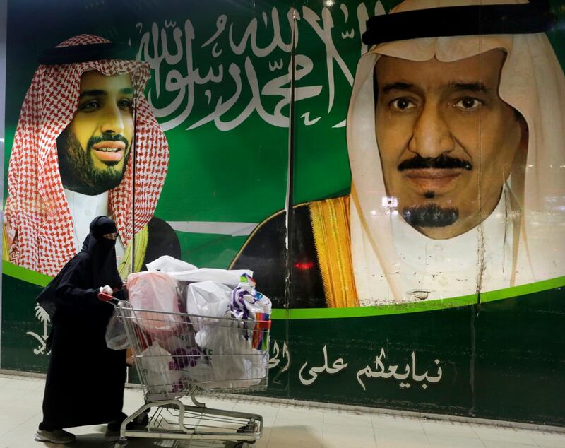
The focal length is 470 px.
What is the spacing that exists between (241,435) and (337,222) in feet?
5.61

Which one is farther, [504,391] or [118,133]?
[118,133]

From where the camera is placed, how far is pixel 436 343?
138 inches

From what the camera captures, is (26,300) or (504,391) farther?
(26,300)

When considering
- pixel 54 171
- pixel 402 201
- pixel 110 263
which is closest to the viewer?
pixel 110 263

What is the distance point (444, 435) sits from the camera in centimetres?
323

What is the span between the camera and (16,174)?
432 cm

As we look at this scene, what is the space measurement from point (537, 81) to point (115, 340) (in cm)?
332

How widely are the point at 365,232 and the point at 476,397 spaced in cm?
143

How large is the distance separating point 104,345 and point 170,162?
1.67 meters

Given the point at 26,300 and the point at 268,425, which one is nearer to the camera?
the point at 268,425

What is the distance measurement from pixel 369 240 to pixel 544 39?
1904mm

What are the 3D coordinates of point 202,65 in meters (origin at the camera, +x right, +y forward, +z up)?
(-0.67, 3.94, 1.32)

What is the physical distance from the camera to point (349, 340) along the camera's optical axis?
3.62m

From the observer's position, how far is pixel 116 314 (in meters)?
2.54

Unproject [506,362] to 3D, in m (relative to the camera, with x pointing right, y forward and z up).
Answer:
(1.61, 3.40, -1.00)

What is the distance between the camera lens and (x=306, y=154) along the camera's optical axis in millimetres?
3729

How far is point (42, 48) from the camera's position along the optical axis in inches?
168

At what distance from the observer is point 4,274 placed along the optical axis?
433cm

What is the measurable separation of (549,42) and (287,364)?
10.1 ft

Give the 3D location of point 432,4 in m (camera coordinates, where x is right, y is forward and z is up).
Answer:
(1.12, 3.54, 1.64)

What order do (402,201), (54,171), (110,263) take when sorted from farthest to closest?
(54,171) > (402,201) > (110,263)

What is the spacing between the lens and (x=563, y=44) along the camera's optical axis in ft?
11.1
